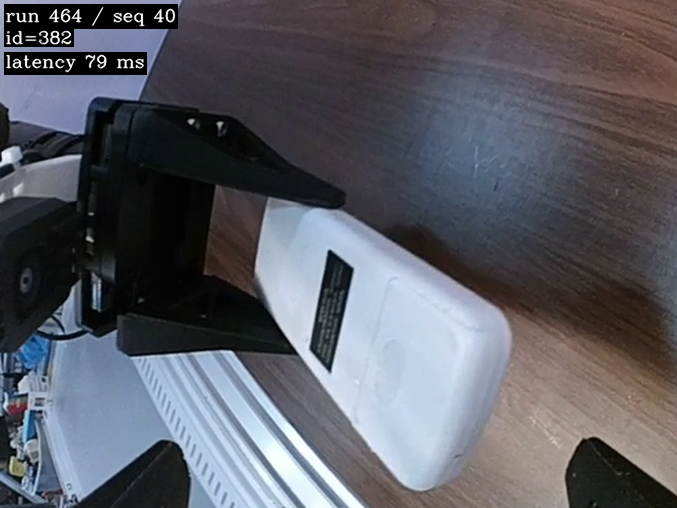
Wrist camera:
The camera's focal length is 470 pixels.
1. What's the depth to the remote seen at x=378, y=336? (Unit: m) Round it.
about 0.12 m
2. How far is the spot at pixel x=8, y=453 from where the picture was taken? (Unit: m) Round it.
about 2.69 m
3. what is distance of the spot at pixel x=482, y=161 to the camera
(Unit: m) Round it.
about 0.22 m
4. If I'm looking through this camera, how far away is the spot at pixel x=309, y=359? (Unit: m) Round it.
about 0.16 m
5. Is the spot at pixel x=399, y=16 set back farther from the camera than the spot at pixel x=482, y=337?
yes
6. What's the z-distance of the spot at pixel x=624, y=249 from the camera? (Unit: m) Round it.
about 0.17 m
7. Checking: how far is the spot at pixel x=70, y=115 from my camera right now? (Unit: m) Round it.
about 0.55 m
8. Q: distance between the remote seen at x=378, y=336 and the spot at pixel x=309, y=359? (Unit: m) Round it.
about 0.04 m
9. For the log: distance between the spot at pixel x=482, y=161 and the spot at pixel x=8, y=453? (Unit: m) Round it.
about 3.88 m
